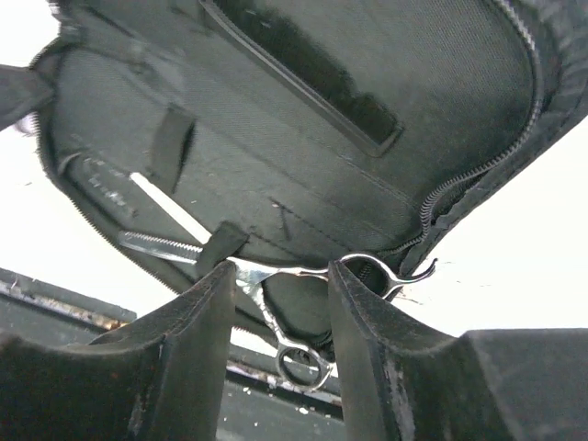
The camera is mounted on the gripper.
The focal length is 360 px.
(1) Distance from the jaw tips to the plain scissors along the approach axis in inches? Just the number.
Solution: 0.7
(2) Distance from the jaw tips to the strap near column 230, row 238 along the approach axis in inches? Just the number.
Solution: 1.3
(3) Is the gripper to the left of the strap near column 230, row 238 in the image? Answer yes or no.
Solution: No.
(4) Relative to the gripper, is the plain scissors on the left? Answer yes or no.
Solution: Yes.
